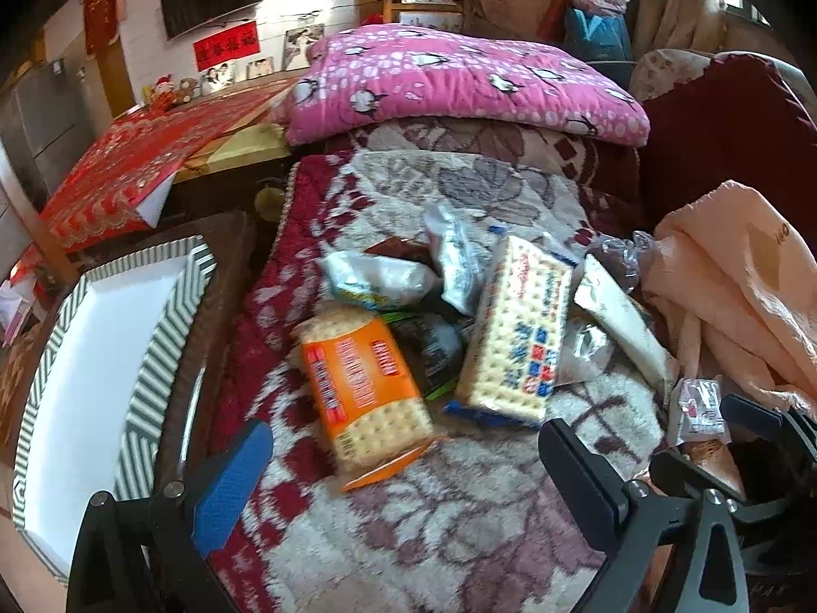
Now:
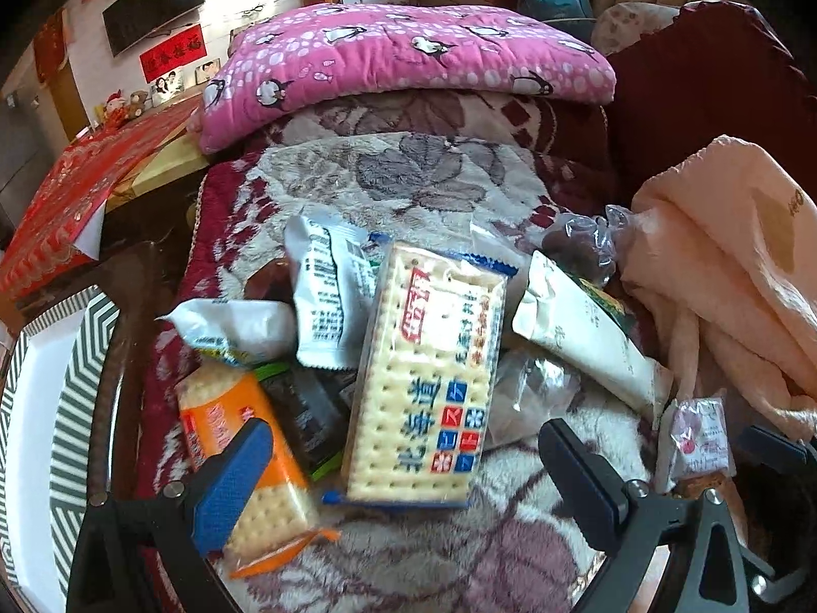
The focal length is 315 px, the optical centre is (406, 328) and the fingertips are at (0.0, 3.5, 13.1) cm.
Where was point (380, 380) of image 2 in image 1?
[498, 319]
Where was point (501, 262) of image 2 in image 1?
[567, 258]
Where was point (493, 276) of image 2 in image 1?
[564, 265]
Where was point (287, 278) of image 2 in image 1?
[423, 248]
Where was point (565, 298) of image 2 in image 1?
[607, 288]
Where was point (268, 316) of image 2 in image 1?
[410, 271]
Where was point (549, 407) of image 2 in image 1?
[593, 362]
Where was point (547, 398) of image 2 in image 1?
[593, 355]
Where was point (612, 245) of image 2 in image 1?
[637, 263]
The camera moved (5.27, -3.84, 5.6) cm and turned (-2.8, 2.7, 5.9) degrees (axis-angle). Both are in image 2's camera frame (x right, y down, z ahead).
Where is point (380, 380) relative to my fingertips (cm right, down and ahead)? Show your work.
In image 1: (498, 319)
Lens distortion: small
Without the rotation = (498, 319) rotated by (2.8, -2.7, -5.9) degrees = (480, 295)
Disparity in x = 480 − 380 = 100 px
Pixels from centre = 480 − 406 = 74 px
Depth = (focal length × move right − pixels from centre × move ahead) ÷ disparity = (315 × 5.27 − 74 × 5.6) ÷ 100 = (1660.05 − 414.4) ÷ 100 = 1245.65 ÷ 100 = 12.5 cm
Right of the camera = (x − centre x) × depth ÷ focal length = (380 − 406) × 12.5 ÷ 315 = -1.0 cm
Down from the camera = (y − centre y) × depth ÷ focal length = (380 − 328) × 12.5 ÷ 315 = 2.1 cm
From the fingertips = (right, down, depth) − fingertips = (-1.0, 2.1, 12.5) − (0.0, 3.5, 13.1) = (-1.0, -1.4, -0.6) cm
Between the fingers? maybe
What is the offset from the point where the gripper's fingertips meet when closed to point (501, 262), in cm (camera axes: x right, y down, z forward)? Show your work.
In image 1: (567, 258)
Lens distortion: too large to triangulate
Depth ≈ 14.3 cm
Right of the camera ≈ 4.5 cm
Down from the camera ≈ -3.1 cm
From the fingertips = (right, down, depth) − fingertips = (4.5, -3.1, 14.3) − (0.0, 3.5, 13.1) = (4.5, -6.6, 1.2) cm
Between the fingers? no
